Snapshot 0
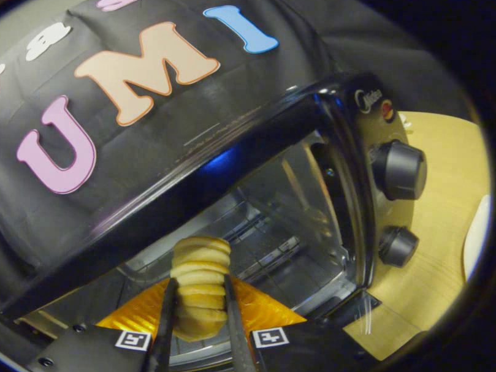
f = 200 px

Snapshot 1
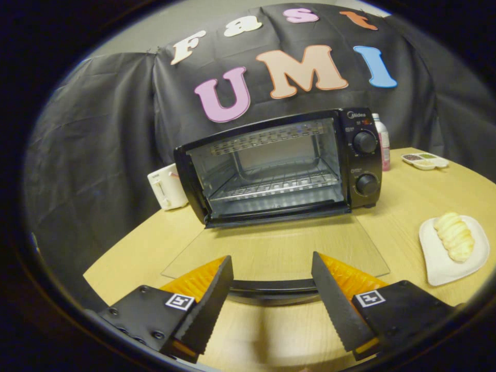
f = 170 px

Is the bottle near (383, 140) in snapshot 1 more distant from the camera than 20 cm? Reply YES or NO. YES
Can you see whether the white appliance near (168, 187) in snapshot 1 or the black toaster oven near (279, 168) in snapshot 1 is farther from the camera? The white appliance
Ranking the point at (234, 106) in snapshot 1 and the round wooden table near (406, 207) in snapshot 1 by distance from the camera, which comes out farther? The point at (234, 106) in snapshot 1
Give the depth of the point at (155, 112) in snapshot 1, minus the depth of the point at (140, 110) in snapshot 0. 40 cm
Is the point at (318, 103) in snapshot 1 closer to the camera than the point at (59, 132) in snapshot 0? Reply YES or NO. NO
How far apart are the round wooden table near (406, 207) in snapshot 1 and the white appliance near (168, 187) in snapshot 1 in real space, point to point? 66 cm
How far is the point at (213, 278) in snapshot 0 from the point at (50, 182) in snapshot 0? 65 cm
